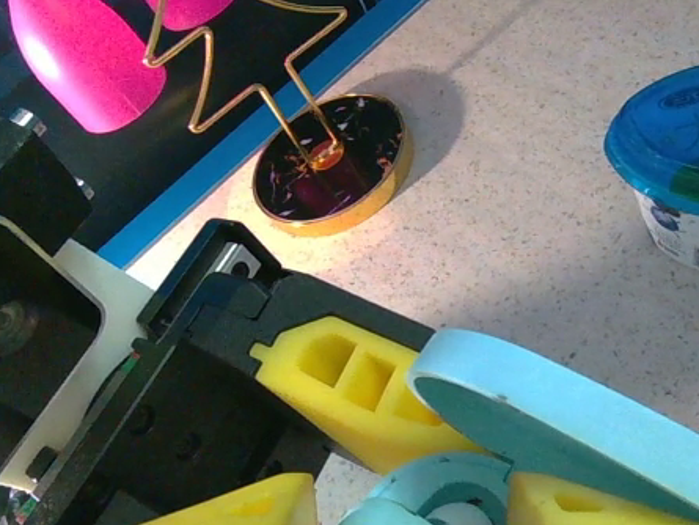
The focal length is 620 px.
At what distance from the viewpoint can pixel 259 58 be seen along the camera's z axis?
2.206 ft

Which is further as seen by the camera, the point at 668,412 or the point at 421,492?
the point at 668,412

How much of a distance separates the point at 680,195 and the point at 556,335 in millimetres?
130

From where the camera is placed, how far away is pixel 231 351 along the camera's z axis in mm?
132

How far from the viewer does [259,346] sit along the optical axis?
13.1cm

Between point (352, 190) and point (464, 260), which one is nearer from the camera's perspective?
point (464, 260)

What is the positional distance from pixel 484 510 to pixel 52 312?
0.266 feet

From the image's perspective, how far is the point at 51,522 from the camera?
0.404 feet

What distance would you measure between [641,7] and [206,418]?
55.5cm

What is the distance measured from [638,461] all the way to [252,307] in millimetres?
89

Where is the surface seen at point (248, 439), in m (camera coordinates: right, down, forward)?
(-0.025, 0.045, 0.157)

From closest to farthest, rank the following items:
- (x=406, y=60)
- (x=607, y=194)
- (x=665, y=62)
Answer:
(x=607, y=194) < (x=665, y=62) < (x=406, y=60)

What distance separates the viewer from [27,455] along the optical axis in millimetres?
134

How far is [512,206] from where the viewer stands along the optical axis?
475mm

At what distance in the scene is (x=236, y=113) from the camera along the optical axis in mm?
699

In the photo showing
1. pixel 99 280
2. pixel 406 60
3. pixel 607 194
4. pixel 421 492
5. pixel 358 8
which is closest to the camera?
pixel 421 492

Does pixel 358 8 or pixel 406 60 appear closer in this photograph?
pixel 406 60

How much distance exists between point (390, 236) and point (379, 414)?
396 millimetres

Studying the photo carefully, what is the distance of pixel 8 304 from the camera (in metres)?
0.101

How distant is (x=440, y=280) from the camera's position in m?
0.466

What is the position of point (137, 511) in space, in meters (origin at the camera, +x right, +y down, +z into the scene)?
(-0.042, 0.049, 0.124)

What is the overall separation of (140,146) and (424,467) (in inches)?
24.46

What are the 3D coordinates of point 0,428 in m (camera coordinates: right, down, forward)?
(-0.059, 0.028, 0.108)
